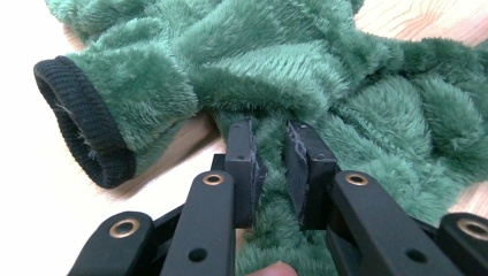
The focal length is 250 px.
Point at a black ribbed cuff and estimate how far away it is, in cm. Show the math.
Pixel: (103, 154)
Edge pixels: (48, 60), (120, 183)
Apparent size = sqrt((120 - 48)^2 + (183 - 60)^2) = 143 px
True size ≈ 4.8 cm
Distance = focal length * true size / apparent size = 250 * 4.8 / 143 = 8.4 cm
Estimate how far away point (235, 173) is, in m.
0.076
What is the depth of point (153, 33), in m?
0.106
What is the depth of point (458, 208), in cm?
9.7
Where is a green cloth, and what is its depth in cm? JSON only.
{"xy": [151, 64], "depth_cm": 9.3}
